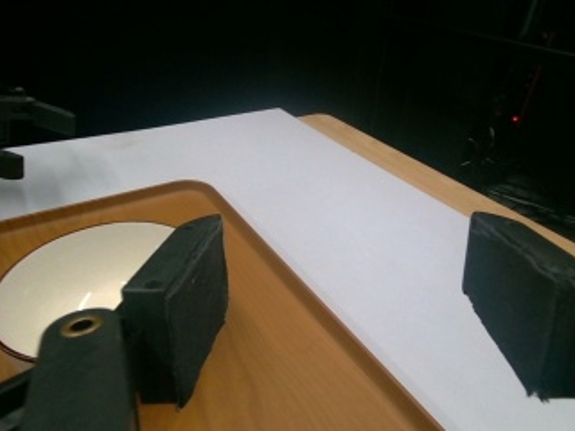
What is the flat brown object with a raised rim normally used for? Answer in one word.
Carrying
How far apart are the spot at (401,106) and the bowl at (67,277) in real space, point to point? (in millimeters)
1482 mm.
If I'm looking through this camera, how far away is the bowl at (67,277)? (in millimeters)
259 mm.
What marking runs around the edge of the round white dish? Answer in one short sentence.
A thin dark line runs around its rim.
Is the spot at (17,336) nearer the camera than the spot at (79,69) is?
Yes.
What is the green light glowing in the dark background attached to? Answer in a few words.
The light is red, not green.
